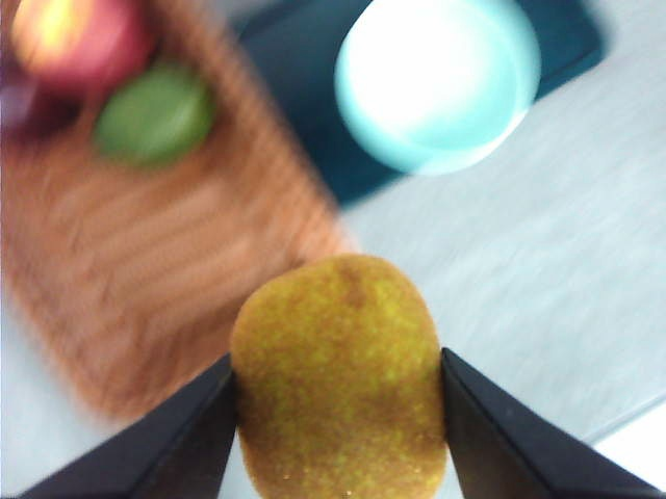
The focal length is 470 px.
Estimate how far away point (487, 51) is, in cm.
33.3
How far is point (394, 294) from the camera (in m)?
0.12
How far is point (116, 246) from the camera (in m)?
0.34
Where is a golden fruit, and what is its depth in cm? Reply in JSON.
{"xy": [342, 379], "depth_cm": 10.6}
